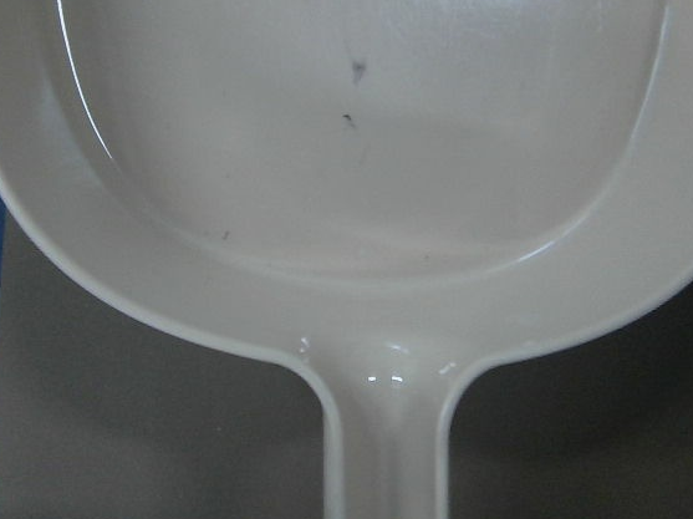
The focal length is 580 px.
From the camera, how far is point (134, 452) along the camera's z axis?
0.259 meters

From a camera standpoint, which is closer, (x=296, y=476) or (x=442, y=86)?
(x=442, y=86)

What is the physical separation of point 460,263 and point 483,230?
0.045 feet

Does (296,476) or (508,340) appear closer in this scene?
(508,340)

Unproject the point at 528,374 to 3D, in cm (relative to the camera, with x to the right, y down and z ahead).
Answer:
(8.2, 5.2, 26.1)

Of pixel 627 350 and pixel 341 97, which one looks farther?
pixel 627 350

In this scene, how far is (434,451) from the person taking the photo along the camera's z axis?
14.1 centimetres

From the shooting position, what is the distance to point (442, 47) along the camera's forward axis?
0.190 m

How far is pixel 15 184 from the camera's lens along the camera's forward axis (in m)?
0.157

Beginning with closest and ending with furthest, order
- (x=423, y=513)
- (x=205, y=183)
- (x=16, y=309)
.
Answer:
(x=423, y=513) → (x=205, y=183) → (x=16, y=309)

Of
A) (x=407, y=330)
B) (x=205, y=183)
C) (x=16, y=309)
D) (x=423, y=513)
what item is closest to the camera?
(x=423, y=513)

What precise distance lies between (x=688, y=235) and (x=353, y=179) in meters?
0.100

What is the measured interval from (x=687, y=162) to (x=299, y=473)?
195 millimetres

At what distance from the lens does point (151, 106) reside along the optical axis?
19.0 centimetres

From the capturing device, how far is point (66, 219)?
0.162 m

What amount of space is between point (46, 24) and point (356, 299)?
0.434 feet

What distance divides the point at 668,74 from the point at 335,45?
10.8 cm

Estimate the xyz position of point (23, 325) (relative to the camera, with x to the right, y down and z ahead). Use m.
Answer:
(-0.144, 0.029, 0.255)

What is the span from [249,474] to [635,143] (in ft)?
0.674

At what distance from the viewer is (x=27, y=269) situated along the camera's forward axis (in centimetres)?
25.5

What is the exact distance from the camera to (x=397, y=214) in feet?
0.633

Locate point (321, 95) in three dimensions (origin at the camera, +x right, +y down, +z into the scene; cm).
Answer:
(-0.8, -5.4, 19.1)

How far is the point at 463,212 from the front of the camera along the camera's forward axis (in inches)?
7.60
